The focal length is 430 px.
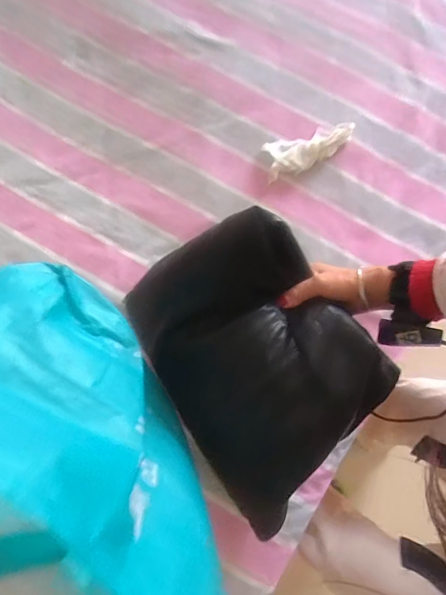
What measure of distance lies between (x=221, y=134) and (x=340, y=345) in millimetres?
470

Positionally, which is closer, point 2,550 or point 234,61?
point 2,550

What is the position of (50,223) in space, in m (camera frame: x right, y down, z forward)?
(-0.294, -0.126, 0.729)

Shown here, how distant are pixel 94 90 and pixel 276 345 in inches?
23.93

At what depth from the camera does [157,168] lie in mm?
766

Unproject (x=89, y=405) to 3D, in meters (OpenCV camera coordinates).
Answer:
(-0.122, 0.099, 0.390)

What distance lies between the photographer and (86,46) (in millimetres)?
821

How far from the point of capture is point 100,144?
780 mm

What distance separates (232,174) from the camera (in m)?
0.751

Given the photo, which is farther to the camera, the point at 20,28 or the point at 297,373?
the point at 20,28

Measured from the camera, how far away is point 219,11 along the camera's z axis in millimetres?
814

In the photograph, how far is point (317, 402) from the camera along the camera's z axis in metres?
0.507

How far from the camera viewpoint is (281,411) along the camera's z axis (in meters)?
0.524

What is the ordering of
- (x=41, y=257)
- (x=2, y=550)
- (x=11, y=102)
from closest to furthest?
(x=2, y=550)
(x=41, y=257)
(x=11, y=102)

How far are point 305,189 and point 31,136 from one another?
50.5 cm

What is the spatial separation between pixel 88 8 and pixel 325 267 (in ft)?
2.350

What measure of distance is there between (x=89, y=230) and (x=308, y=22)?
0.607m

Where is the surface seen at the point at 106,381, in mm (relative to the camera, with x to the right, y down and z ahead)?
(-116, 83, 425)

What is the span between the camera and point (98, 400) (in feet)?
1.311

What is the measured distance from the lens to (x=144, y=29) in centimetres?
82.1

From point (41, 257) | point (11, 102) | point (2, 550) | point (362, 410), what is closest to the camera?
point (2, 550)

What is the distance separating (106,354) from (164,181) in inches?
15.79

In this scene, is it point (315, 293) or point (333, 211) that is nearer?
point (315, 293)
